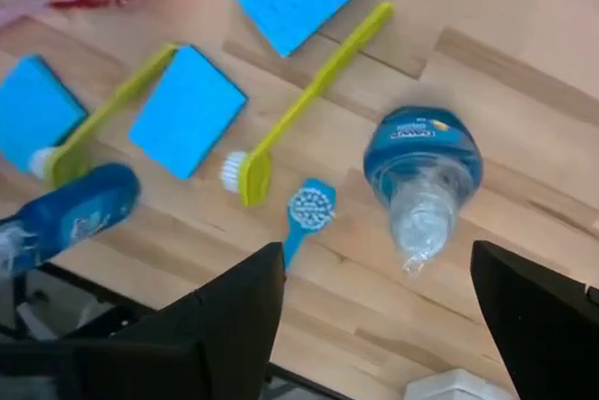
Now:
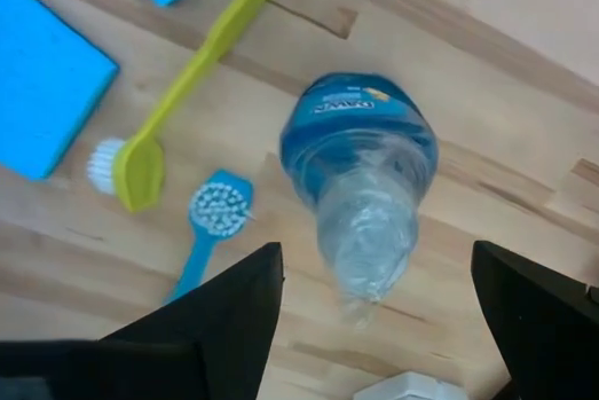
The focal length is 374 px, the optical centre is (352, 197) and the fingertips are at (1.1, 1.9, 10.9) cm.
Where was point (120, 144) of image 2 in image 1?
[244, 156]
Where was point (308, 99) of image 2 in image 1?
[386, 127]
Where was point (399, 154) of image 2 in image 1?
[448, 170]
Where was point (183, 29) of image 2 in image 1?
[297, 73]
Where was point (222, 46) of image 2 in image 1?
[324, 85]
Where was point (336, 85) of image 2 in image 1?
[408, 116]
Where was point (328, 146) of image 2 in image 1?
[398, 163]
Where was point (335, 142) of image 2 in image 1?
[403, 161]
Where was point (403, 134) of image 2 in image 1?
[454, 157]
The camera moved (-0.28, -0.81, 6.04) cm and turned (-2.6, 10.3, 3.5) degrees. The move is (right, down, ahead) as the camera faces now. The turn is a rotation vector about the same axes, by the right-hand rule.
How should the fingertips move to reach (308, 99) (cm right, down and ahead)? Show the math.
In image 1: (386, 127)
Lens distortion: small, but the shift is too small to rely on once the turn is undone
Depth ≈ 20.0 cm
Right of the camera = (x - centre x) · depth / focal length = (308 - 352) · 20.0 / 374 = -2.4 cm
Down from the camera = (y - centre y) · depth / focal length = (99 - 197) · 20.0 / 374 = -5.2 cm
Offset = (right, down, depth) - fingertips = (-2.4, -5.2, 20.0) - (1.1, 1.9, 10.9) = (-3.5, -7.1, 9.1) cm
Between the fingers? no
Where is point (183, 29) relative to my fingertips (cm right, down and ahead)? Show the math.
In image 1: (297, 73)
Lens distortion: small
Without the rotation = (297, 73) rotated by (2.6, -10.3, -3.5) degrees = (215, 53)
Disparity in x = 215 - 183 = 32 px
Pixels from centre = 215 - 352 = -137 px
Depth = (focal length · move right - pixels from centre · move ahead) / disparity = (374 · (-0.28) - (-137) · 6.04) / 32 = (-104.72 - (-827.48)) / 32 = 722.76 / 32 = 22.6 cm
Right of the camera ≈ -10.3 cm
Down from the camera ≈ -10.3 cm
Offset = (right, down, depth) - fingertips = (-10.3, -10.3, 22.6) - (1.1, 1.9, 10.9) = (-11.4, -12.2, 11.7) cm
Between the fingers? no
